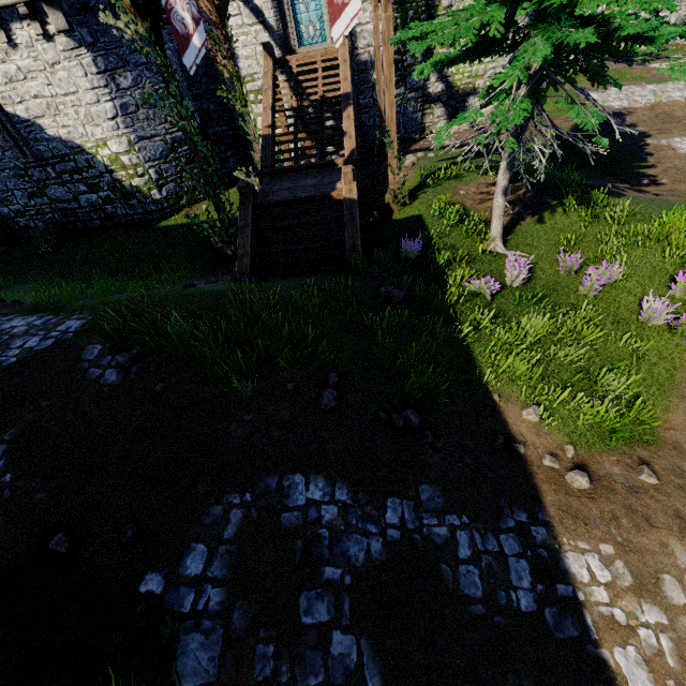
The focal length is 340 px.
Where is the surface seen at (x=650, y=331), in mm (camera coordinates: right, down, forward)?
(6316, -231, 7055)

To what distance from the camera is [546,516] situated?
4.88 meters

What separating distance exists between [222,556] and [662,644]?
5095mm

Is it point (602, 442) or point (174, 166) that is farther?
point (174, 166)

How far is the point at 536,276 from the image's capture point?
8.72 meters

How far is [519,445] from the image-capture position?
5527 millimetres

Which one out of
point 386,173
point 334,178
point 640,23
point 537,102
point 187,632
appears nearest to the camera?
point 187,632

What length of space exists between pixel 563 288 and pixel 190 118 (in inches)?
429

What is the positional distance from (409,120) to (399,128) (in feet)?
3.01

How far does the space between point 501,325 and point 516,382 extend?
1.08 meters

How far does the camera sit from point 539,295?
7430 mm

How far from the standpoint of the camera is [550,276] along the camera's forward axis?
340 inches

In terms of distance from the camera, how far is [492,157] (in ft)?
50.3

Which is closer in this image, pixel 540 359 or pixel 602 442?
pixel 602 442

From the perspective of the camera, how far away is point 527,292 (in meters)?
8.14

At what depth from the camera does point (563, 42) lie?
5602 millimetres

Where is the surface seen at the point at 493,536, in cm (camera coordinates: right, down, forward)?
(202, 260, 460)

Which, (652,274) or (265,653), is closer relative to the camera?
(265,653)

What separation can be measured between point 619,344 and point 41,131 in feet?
73.7

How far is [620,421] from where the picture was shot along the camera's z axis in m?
5.98

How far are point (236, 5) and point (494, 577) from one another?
21707mm

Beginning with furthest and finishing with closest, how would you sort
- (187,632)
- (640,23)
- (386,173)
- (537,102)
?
(386,173), (537,102), (640,23), (187,632)

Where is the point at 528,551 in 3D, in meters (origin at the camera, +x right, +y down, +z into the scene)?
(2.46, 2.76, 4.54)
